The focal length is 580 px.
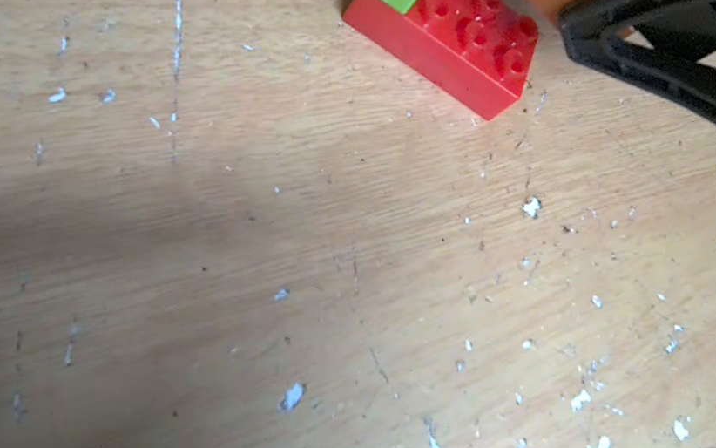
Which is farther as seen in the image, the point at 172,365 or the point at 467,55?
the point at 467,55

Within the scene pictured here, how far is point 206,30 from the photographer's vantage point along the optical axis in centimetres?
17.5

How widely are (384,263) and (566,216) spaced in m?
0.079

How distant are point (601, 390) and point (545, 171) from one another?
0.074 meters

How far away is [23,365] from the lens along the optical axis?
14.2cm

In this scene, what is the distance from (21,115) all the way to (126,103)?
25 mm

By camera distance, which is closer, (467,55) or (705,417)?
(467,55)

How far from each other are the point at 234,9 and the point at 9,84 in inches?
2.55

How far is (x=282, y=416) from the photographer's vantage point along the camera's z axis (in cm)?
16.2

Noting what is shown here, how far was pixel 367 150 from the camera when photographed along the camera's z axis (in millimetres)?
189

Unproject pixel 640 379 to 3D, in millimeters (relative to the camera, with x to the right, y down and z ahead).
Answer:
(103, 51, 214)

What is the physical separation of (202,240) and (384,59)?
0.279ft

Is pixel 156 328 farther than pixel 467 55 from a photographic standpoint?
No

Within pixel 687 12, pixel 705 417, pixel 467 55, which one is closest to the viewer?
pixel 687 12

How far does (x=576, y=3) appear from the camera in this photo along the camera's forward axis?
150mm

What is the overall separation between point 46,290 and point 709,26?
172 mm

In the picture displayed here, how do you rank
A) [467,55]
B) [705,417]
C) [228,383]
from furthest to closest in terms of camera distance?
[705,417] → [467,55] → [228,383]

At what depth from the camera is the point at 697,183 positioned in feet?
0.826

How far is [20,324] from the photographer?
0.143 metres

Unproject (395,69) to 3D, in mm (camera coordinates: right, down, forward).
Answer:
(14, -51, 199)

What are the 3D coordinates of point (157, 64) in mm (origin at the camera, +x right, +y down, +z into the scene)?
(-57, -43, 167)

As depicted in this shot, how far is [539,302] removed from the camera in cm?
20.3

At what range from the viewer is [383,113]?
0.635 ft
